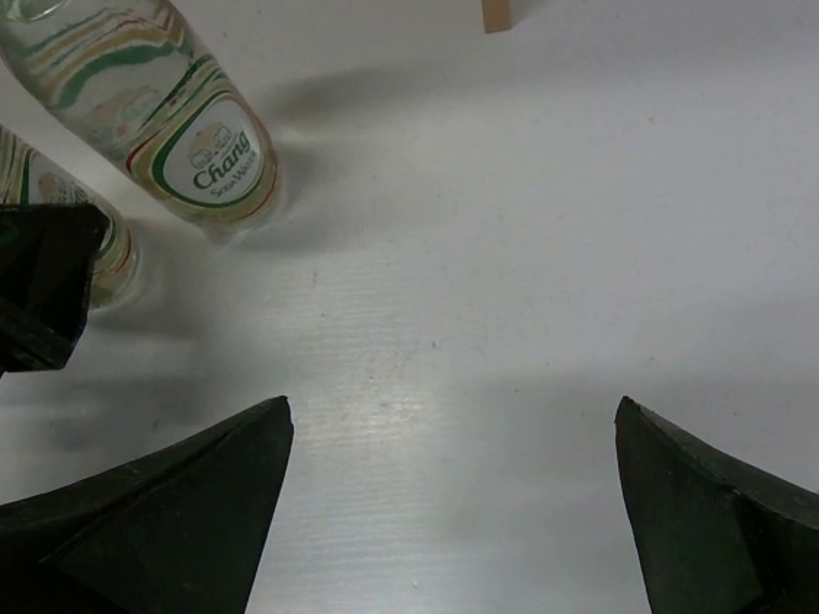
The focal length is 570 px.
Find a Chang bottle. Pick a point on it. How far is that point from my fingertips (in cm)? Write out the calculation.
Where the fingertips would meet: at (451, 417), depth: about 14.9 cm
Chang bottle: at (118, 69), depth: about 20.7 cm
Ahead = object depth - fingertip depth = 20.7 - 14.9 = 5.8 cm
Right of the fingertips: about -12.4 cm
Down from the fingertips: about -12.0 cm
Total distance = sqrt(ahead^2 + right^2 + down^2) = sqrt(5.8^2 + (-12.4)^2 + (-12.0)^2) = 18.2 cm
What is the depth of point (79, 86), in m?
0.20
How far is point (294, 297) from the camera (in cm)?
29.5
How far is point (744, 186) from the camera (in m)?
0.28
